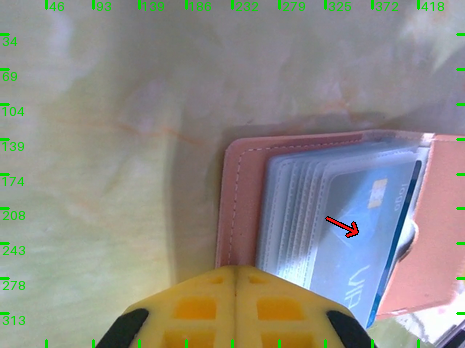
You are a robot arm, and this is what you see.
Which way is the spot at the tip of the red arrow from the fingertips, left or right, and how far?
4.3 cm to the right.
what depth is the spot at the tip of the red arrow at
10.2 cm.
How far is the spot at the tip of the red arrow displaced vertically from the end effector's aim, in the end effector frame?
0.4 cm up.
